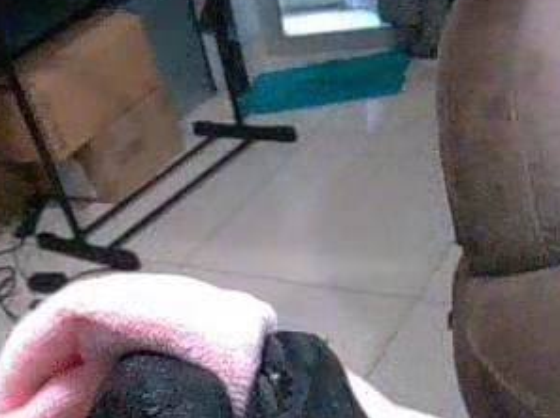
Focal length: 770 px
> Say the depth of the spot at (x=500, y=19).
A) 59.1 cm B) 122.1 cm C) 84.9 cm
C
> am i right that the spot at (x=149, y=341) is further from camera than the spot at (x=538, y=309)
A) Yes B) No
B
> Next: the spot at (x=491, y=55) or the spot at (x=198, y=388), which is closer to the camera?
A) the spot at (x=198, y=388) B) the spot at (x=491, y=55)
A
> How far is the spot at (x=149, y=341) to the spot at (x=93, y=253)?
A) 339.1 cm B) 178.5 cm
B
